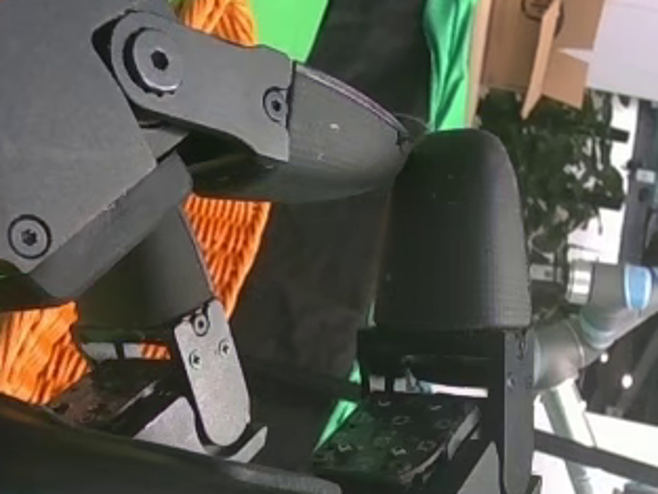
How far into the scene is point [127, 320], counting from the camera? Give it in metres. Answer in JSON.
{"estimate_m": 0.17}
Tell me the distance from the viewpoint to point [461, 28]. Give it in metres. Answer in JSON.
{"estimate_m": 1.29}
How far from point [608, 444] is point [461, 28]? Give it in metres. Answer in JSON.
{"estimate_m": 1.06}
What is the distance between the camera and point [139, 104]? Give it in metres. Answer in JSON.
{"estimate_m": 0.11}
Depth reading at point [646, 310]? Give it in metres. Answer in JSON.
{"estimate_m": 1.31}
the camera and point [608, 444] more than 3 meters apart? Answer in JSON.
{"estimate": false}
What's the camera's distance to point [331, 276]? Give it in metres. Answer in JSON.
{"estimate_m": 1.05}
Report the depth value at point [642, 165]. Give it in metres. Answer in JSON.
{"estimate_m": 5.35}
